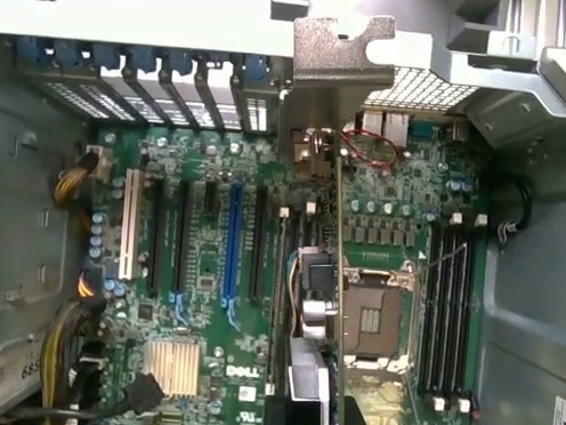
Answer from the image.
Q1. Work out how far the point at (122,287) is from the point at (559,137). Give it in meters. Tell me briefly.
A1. Going straight from the point at (122,287) to the point at (559,137) covers 0.319m.

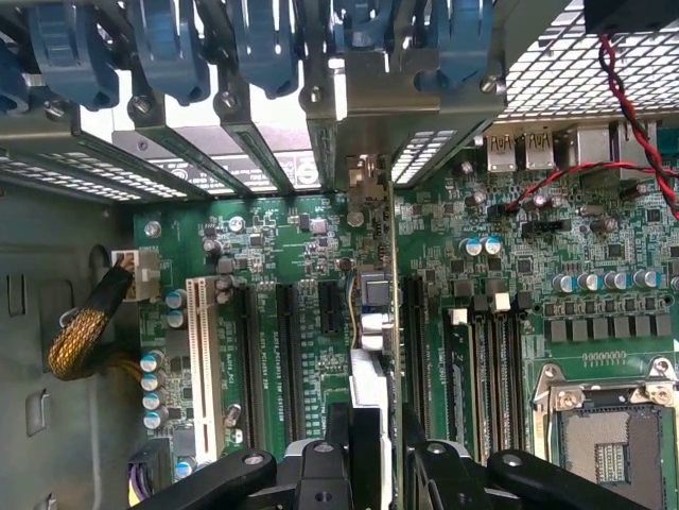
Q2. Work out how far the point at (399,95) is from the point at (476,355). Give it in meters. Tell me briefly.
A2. Going straight from the point at (399,95) to the point at (476,355) covers 0.149m.

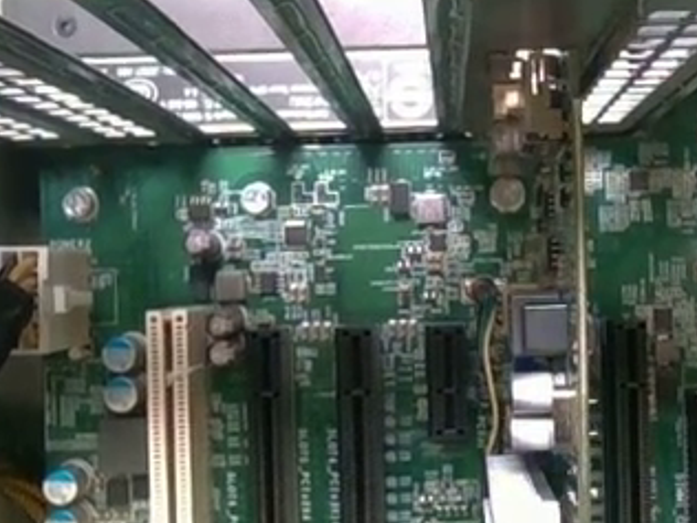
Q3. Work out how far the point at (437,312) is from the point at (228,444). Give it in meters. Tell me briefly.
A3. Going straight from the point at (437,312) to the point at (228,444) covers 0.058m.

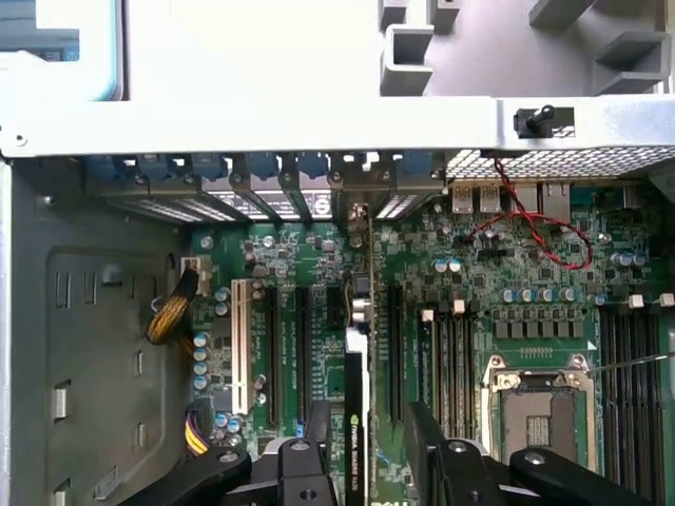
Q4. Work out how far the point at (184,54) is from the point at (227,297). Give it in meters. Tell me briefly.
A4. Going straight from the point at (184,54) to the point at (227,297) covers 0.185m.

